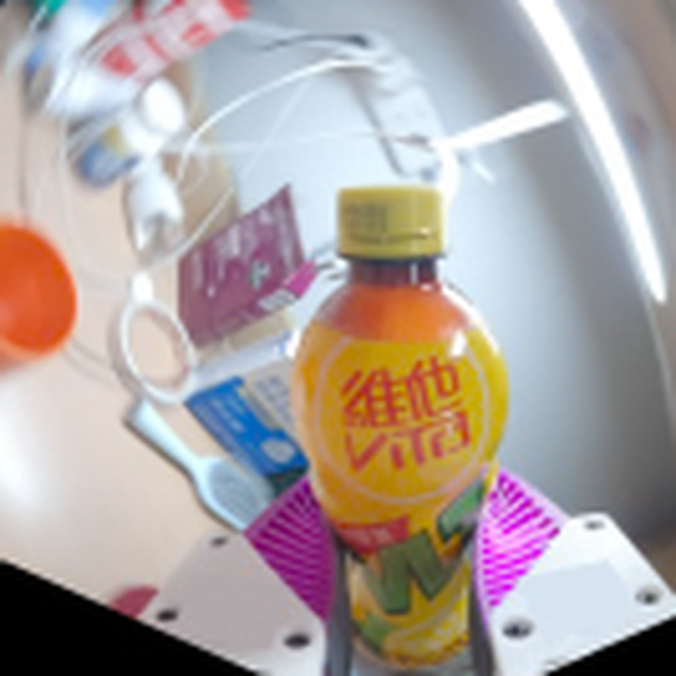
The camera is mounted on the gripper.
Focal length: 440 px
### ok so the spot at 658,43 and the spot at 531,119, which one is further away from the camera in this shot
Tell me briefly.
The spot at 531,119.

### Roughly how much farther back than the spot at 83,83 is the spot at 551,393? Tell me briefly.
The spot at 551,393 is 25.9 cm farther back.

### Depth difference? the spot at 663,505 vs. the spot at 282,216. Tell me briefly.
15.2 cm.

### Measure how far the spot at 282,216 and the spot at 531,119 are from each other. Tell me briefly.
The distance is about 23.4 cm.

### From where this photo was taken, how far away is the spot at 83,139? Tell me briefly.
I'd say 33.6 cm.

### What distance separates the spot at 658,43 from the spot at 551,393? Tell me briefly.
Best guess: 49.1 cm.

